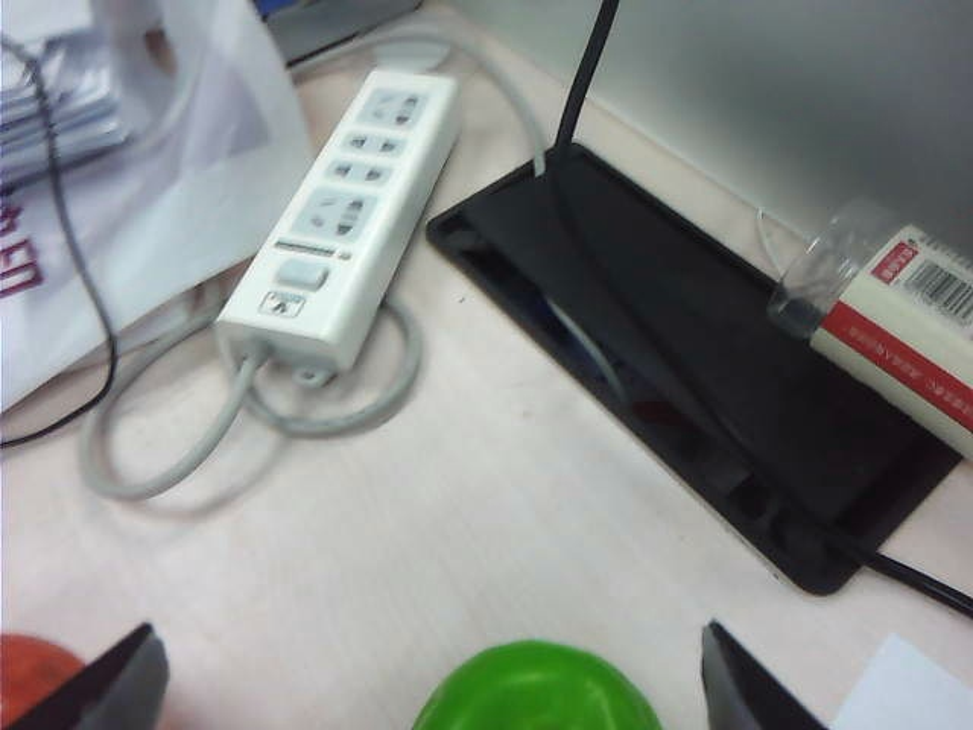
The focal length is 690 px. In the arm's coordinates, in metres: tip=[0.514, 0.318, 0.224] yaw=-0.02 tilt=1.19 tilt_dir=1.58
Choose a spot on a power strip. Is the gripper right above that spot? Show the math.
Power strip: at (342, 213)
Spot straight below the gripper: below the image
Offset right in the image ≈ -0.079 m
Offset up in the image ≈ 0.231 m
Image right, in the arm's axes = (cos(yaw), sin(yaw)) = (cos(-0.02), sin(-0.02)) = (1.000, -0.020)
Image up, in the arm's axes = (-sin(yaw), cos(yaw)) = (0.020, 1.000)
Move = offset right · image right + offset up · image up = -0.079 · (1.000, -0.020) + 0.231 · (0.020, 1.000) = (-0.074, 0.233) m
Target = tip + move = (0.514, 0.318) + (-0.074, 0.233) = (0.440, 0.551) m
Distance to move = √((-0.074)² + 0.233²) = 0.244 m
Lined up (within 0.02 m)? 0.244 ≥ 0.02, so no
